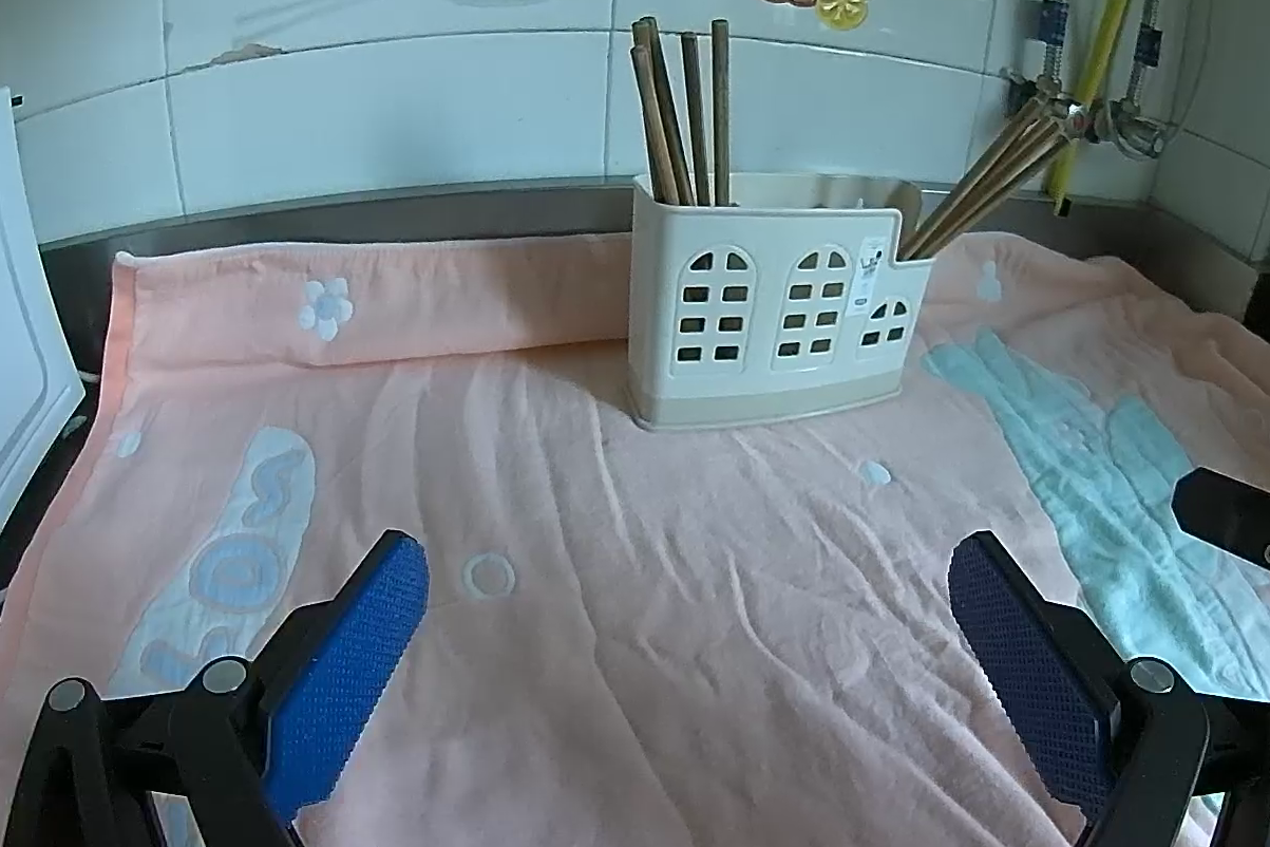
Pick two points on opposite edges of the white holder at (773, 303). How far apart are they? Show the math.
Real size ≈ 15.5 cm
Opposite edges: (780, 174), (780, 419)
Apparent size = 419 - 174 = 245 px
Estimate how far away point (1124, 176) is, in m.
0.60
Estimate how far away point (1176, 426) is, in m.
0.42
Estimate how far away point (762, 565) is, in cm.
30.6
